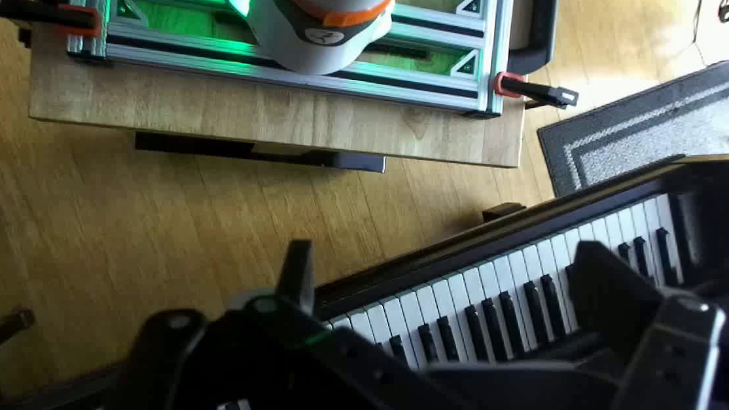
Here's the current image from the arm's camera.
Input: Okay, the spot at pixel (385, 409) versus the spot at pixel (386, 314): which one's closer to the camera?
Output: I'd say the spot at pixel (385, 409).
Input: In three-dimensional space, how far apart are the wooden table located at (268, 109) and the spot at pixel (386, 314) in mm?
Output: It comes to 301 millimetres.
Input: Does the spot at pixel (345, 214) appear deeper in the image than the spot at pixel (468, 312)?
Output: yep
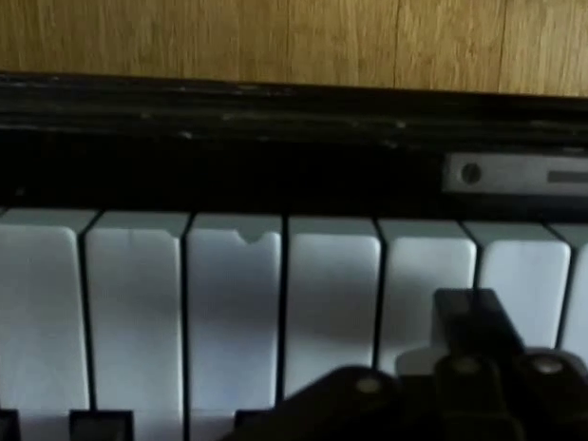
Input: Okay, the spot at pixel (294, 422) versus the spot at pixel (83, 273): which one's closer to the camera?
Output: I'd say the spot at pixel (294, 422).
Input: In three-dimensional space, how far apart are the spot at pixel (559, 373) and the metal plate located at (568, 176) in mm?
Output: It comes to 79 millimetres.
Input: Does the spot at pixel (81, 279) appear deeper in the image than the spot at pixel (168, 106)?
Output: nope
